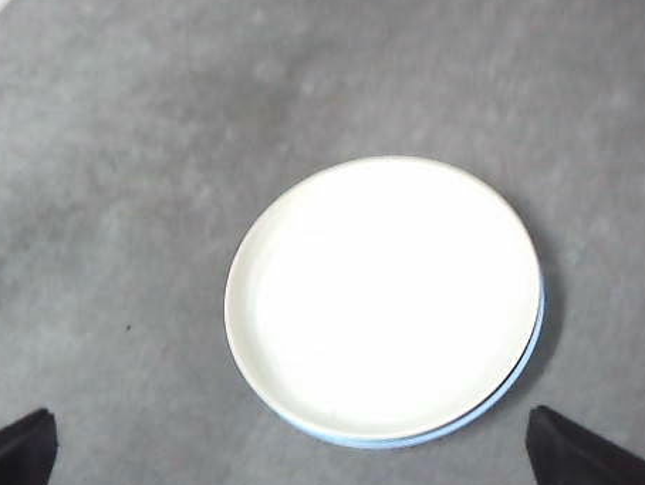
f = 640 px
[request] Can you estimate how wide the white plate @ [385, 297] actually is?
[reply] 20.5 centimetres.
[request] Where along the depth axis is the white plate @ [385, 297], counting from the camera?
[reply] 43.8 centimetres.
